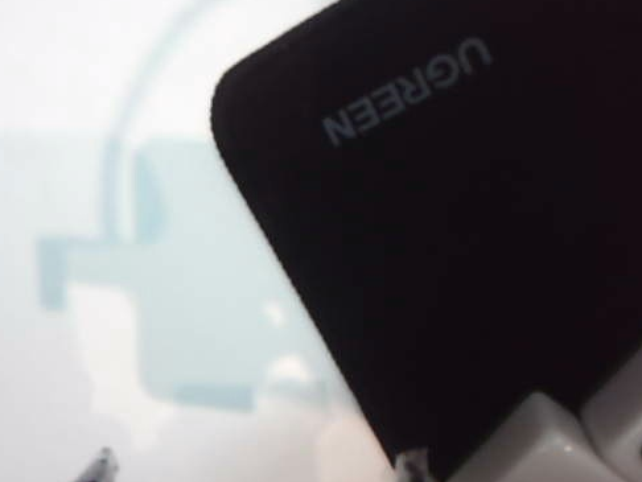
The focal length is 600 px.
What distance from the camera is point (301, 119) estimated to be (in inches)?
5.02

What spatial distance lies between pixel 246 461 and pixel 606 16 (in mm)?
127

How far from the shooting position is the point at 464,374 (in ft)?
0.441

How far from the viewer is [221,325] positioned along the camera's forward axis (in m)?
0.144

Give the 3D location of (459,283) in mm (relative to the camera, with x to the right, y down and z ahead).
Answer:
(30, 9, 130)

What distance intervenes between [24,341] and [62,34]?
0.251ft

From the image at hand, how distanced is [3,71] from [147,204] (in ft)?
0.146

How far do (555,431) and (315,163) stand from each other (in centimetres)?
7.2

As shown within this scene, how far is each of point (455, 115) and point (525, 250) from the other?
0.104 feet

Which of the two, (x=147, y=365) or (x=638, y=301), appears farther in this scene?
(x=147, y=365)

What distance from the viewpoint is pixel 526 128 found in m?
0.121

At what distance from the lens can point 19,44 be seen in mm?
136

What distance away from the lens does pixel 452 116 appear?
0.123 meters

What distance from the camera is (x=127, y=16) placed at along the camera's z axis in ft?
0.430

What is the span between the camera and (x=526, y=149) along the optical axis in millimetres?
122

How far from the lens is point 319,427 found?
0.146m

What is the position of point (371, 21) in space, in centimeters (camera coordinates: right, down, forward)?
(1.0, -4.4, 12.1)

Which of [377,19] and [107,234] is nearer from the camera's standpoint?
[377,19]

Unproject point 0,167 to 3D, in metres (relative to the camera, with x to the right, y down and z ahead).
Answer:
(-0.077, -0.018, 0.144)

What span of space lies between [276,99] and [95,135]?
0.145 ft

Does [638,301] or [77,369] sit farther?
[77,369]
